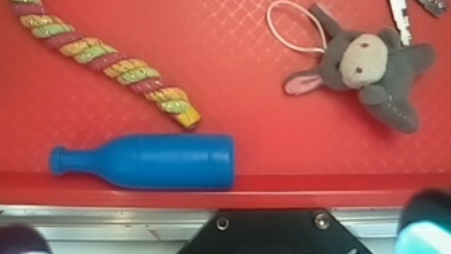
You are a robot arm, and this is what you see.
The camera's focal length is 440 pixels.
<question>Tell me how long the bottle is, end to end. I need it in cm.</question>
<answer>~10.9 centimeters</answer>
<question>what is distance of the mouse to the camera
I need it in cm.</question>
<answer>~25.8 centimeters</answer>
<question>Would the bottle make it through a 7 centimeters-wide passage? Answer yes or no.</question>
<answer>Yes</answer>
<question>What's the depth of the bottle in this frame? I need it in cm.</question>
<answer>~25.4 centimeters</answer>
